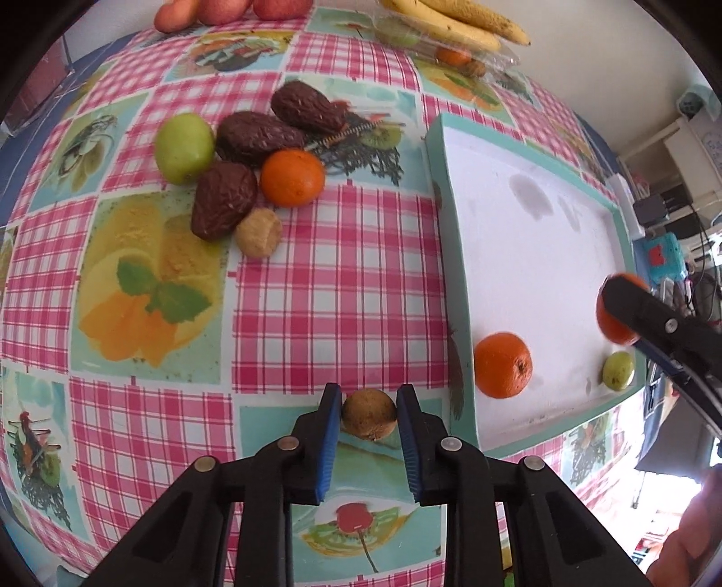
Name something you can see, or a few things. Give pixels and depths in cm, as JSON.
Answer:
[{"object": "small brown round fruit", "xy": [369, 413], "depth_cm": 10.9}, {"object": "counter", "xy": [339, 280], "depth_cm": 14.7}]

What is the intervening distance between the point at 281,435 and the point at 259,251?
0.299ft

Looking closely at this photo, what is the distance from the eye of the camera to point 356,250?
152 mm

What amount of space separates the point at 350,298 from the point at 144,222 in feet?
0.447

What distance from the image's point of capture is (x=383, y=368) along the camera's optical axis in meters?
0.146

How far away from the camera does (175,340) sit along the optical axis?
4.67 inches

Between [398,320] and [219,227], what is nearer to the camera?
[219,227]

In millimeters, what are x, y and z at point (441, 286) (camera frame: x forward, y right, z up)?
(163, 46, 19)

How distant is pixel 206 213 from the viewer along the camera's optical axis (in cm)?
11.3

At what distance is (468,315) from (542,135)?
29.3 centimetres

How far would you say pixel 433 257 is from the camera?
16.5cm

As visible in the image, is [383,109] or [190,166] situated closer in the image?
[190,166]

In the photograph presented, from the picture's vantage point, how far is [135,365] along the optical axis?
0.358 feet

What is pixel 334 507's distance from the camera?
12.4cm

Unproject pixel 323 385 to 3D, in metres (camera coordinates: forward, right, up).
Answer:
(0.137, -0.021, -0.034)

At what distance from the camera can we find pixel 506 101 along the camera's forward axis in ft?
0.750

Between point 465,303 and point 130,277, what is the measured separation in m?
0.185

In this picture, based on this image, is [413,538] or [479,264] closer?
[413,538]
